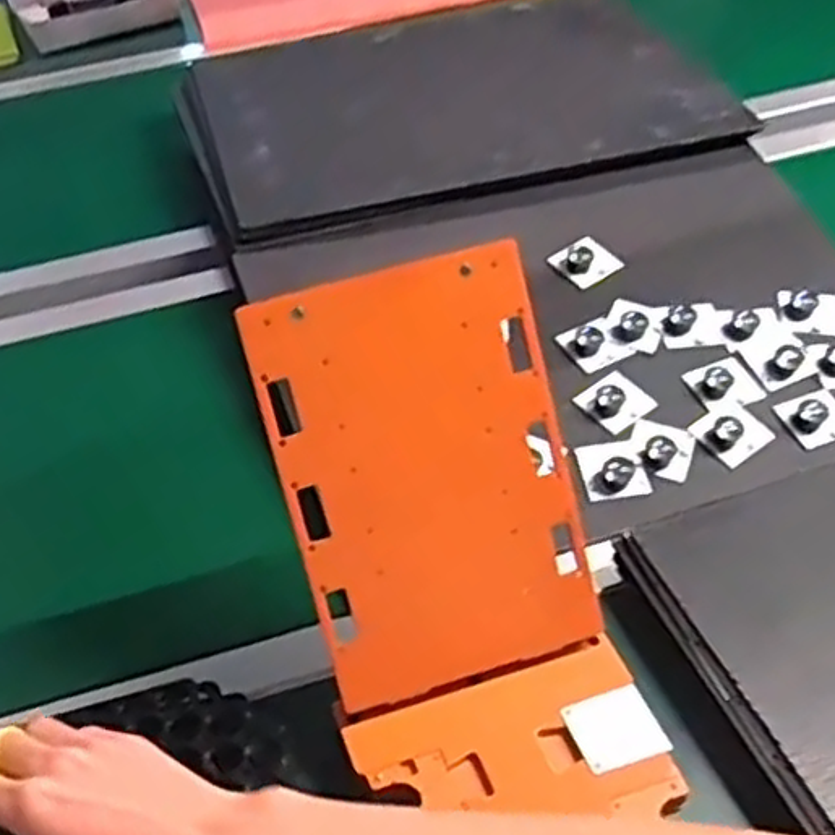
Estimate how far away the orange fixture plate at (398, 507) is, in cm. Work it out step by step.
Edge pixels: (374, 271), (485, 678)
True size ≈ 24.2 cm
Size in pixels = √((485 − 374)² + (678 − 271)²) = 422 px
Focal length ≈ 1020 px
Depth = focal length × true size ÷ size in pixels = 1020 × 24.2 ÷ 422 = 58.5 cm
